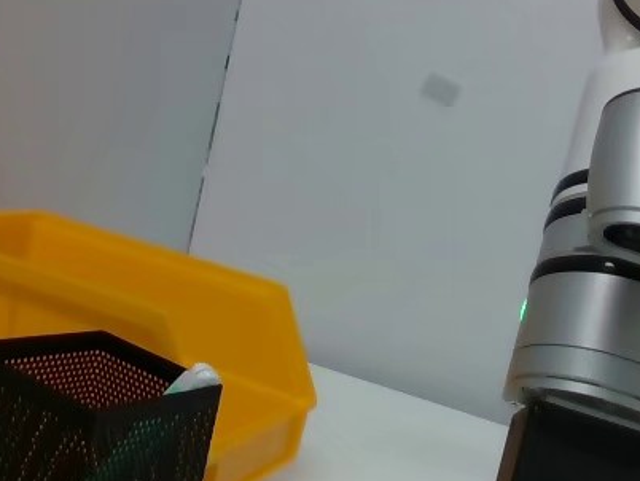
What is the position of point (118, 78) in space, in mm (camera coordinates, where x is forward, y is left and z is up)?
(743, 154, 124)

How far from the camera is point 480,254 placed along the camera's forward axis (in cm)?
86.2

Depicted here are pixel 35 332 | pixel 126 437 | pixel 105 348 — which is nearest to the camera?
pixel 126 437

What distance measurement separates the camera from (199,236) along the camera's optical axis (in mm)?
935

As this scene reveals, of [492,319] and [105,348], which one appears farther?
[492,319]

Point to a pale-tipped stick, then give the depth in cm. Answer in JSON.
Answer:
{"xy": [191, 375], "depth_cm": 36.6}

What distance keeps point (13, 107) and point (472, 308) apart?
436 mm

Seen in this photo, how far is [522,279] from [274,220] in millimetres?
231

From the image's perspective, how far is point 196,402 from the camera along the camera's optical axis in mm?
362

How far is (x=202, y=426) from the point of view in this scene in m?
0.369

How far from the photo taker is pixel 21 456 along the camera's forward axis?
33.8 centimetres

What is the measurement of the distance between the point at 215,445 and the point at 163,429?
3.84 inches

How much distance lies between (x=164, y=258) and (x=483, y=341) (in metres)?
0.381

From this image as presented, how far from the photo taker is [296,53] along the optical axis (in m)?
0.895

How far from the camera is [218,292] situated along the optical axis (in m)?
0.565

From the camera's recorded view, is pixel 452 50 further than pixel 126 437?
Yes

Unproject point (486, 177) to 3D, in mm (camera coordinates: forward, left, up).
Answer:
(856, -143, 54)

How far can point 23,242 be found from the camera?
1.989ft
